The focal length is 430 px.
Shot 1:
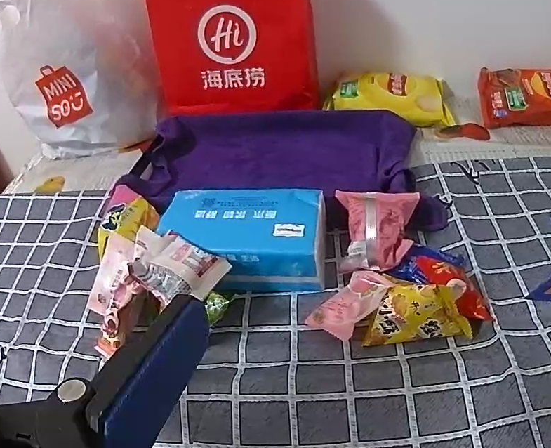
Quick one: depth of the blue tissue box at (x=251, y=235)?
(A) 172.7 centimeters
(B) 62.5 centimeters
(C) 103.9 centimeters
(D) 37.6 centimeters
D
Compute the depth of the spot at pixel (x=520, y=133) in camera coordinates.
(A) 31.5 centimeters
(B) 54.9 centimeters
B
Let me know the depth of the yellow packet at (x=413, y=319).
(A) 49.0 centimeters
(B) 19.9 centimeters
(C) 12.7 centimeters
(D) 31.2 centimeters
D
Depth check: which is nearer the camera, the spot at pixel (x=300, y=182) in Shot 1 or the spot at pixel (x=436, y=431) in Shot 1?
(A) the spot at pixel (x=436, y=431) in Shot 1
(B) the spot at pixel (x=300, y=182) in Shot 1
A
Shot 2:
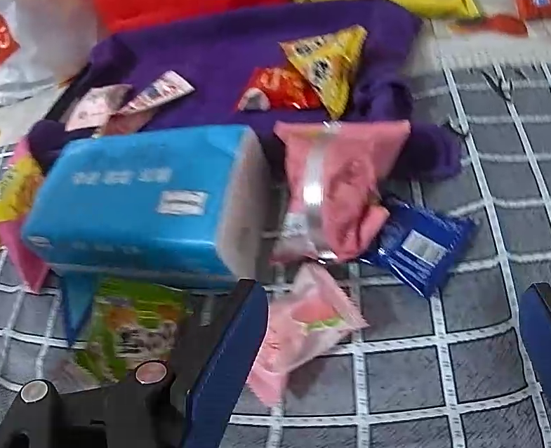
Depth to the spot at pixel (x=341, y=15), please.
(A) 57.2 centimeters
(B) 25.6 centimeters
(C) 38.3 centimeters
C
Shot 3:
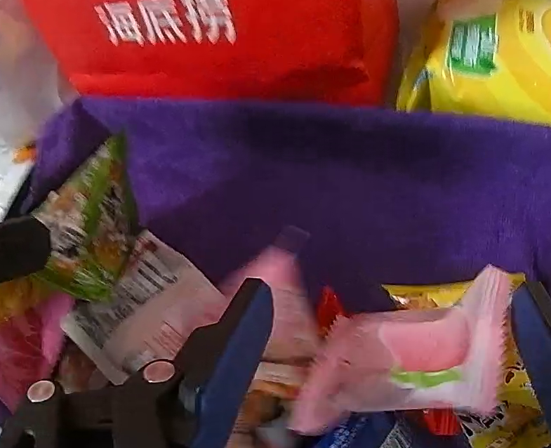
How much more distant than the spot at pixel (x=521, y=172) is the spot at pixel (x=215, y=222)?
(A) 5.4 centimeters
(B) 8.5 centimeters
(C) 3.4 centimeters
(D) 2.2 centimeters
A
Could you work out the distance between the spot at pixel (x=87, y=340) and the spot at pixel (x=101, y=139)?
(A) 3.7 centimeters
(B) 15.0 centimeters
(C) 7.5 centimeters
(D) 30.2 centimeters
B
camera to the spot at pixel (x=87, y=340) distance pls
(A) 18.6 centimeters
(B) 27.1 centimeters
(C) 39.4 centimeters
A
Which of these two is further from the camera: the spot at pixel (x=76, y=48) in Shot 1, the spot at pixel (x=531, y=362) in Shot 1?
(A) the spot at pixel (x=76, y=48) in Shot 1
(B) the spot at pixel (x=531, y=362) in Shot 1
A
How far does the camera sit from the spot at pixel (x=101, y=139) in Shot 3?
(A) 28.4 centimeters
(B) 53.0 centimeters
A
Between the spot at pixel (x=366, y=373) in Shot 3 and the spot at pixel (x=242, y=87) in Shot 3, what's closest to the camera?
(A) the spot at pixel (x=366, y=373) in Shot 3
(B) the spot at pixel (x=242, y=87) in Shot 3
A
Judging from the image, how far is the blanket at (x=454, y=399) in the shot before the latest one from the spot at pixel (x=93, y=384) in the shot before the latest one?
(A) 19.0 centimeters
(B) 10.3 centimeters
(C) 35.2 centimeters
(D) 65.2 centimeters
A
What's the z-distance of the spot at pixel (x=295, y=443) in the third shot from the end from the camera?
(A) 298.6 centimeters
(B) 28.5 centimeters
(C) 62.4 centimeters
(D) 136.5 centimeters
B
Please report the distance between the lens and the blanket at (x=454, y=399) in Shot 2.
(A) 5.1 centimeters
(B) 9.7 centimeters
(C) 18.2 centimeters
C
